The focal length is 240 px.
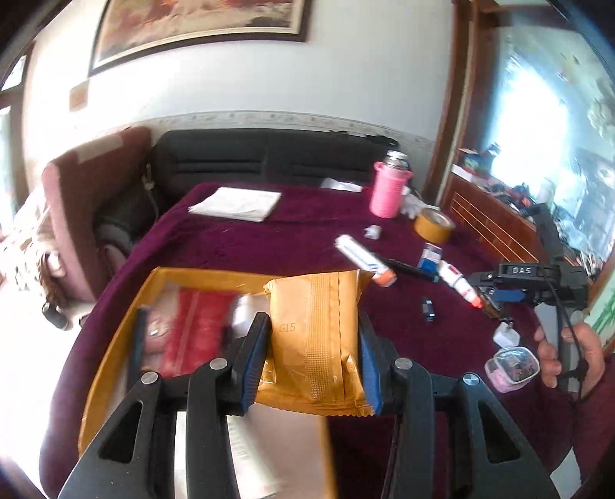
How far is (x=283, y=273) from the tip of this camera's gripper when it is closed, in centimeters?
25.8

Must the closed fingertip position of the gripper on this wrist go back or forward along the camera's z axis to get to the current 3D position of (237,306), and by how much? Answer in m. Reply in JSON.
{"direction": "forward", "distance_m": 0.155}

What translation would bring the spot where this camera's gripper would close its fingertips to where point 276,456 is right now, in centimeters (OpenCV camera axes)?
(-3.0, 14.7, 2.9)

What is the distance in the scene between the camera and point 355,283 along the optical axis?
11.8 cm

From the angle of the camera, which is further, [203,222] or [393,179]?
[393,179]

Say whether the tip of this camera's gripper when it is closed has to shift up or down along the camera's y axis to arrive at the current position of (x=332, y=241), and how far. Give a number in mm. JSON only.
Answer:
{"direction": "up", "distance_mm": 72}

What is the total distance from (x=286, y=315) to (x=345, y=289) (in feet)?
0.105

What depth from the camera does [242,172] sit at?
139.6 cm

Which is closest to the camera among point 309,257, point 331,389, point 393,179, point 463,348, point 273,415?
point 331,389

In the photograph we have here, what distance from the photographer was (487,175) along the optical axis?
1079 mm

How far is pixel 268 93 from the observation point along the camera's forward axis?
135.1 centimetres

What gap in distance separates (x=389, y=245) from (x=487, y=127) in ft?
4.867

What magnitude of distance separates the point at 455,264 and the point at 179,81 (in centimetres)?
196.0

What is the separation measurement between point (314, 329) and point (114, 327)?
11.76 inches

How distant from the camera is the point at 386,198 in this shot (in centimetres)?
59.7

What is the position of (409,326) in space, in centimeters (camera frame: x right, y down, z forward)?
(15.2, 10.0, 32.2)

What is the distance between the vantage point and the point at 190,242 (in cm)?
42.1

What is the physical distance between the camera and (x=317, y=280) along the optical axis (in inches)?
4.74

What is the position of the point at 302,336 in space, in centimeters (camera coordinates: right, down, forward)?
(-0.3, 3.6, 10.7)

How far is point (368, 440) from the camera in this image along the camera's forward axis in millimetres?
183

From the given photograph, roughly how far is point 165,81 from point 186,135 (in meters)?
0.550

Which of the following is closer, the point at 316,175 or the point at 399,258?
the point at 399,258

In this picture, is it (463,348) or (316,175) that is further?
(316,175)

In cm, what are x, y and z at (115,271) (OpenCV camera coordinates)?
(-115.3, 6.9, 106.0)

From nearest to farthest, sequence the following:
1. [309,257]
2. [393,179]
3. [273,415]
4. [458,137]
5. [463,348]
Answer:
1. [273,415]
2. [463,348]
3. [309,257]
4. [393,179]
5. [458,137]

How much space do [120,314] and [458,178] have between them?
66.62 inches

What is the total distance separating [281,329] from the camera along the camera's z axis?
111 millimetres
